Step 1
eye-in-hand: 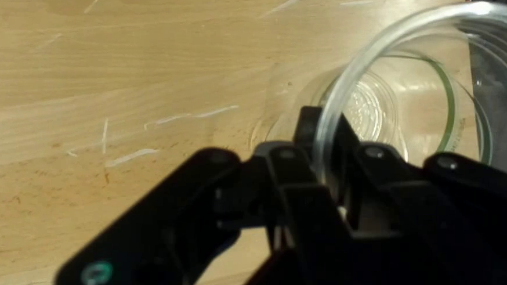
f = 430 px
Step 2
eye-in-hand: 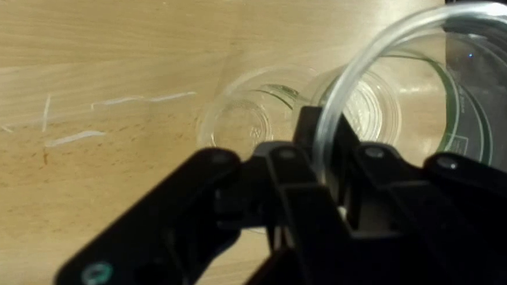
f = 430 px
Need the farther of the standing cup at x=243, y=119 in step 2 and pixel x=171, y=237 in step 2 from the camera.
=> the standing cup at x=243, y=119 in step 2
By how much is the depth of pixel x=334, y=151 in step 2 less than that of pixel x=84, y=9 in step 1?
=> 0.172 m
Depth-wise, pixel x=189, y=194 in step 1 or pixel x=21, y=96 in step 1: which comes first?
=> pixel x=189, y=194 in step 1
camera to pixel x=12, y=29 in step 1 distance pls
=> 0.308 m
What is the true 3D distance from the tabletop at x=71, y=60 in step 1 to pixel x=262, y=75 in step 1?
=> 0.146 m
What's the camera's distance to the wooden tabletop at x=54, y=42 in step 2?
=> 0.294 m
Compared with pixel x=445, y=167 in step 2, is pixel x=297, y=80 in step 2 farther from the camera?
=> yes
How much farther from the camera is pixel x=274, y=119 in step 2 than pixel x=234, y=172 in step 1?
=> 0.211 m
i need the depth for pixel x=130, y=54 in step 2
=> 0.304 m
